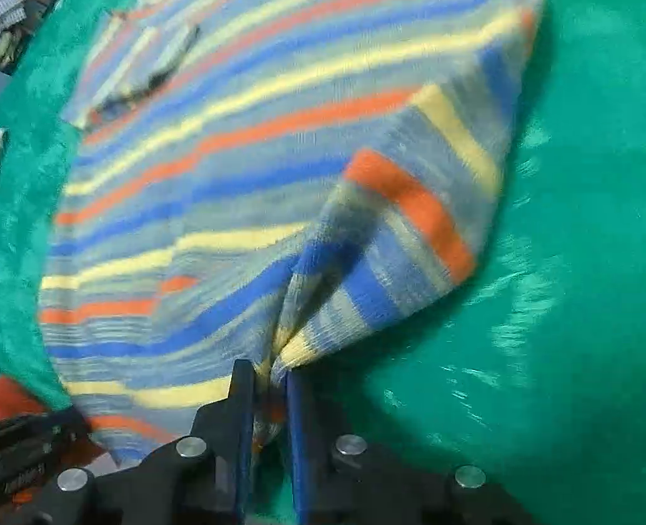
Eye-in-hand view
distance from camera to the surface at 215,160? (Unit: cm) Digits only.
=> 18.7
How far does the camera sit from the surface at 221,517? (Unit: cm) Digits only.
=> 6.3
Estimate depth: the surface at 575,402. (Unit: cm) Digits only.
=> 10.2
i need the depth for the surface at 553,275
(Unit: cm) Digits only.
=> 11.3
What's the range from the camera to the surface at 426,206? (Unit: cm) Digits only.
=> 11.9
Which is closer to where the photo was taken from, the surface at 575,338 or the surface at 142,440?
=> surface at 575,338
